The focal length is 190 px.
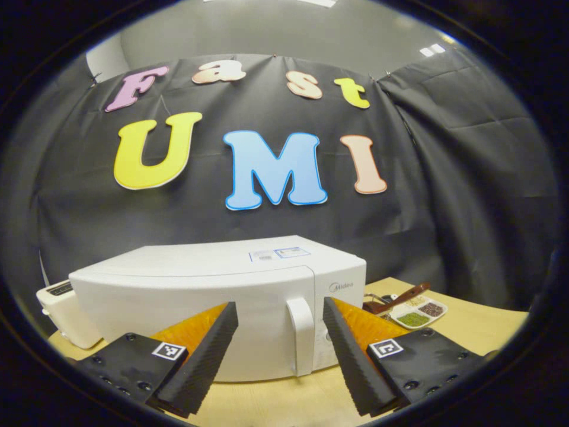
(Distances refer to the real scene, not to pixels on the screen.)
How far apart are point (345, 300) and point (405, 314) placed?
357 mm

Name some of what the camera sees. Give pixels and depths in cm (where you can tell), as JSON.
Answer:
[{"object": "white toaster-like appliance", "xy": [61, 314]}, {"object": "white microwave oven", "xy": [207, 290], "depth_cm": 17.0}, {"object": "wooden table", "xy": [479, 323]}, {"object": "dark-handled utensil", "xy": [408, 293], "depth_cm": 26.4}, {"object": "vertical white handle", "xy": [301, 335], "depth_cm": 16.1}]

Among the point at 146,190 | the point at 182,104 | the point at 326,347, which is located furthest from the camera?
the point at 182,104

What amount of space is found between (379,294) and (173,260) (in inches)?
24.25

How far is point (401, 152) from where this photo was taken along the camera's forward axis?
0.865m

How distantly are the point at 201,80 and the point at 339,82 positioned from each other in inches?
32.17

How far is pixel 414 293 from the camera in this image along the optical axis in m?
0.252

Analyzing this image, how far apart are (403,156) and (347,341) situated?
1.094 m

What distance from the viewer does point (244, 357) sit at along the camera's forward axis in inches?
6.84

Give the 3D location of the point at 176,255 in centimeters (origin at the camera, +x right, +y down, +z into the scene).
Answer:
(-20.3, 8.9, 31.0)

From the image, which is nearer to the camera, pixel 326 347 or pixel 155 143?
pixel 326 347

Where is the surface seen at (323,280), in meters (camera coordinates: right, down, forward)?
(0.045, 0.087, 0.202)

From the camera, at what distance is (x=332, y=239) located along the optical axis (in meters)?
0.663

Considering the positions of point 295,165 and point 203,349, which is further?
point 295,165

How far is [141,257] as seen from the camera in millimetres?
275

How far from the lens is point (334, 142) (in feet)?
2.454

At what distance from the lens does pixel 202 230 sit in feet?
1.830

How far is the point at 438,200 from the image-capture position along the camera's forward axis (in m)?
0.762
